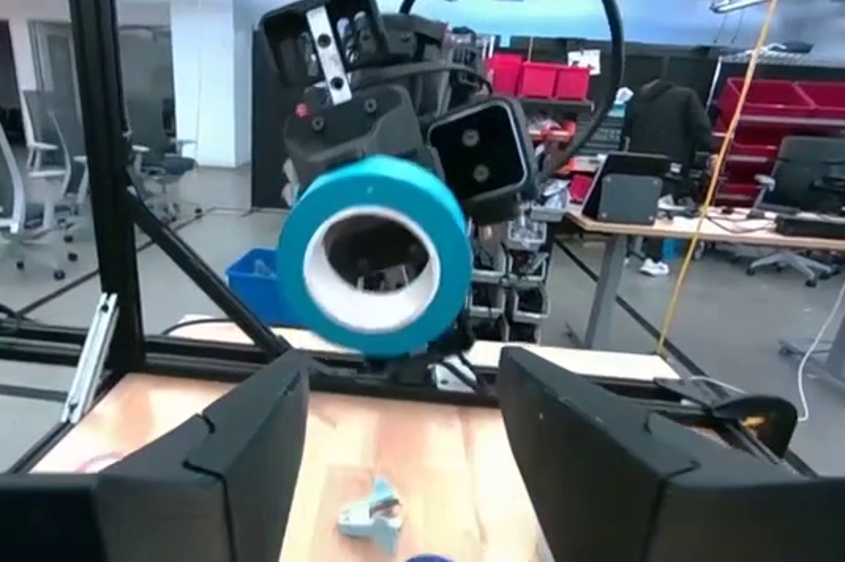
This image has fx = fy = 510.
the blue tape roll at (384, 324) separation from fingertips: 6.2 cm
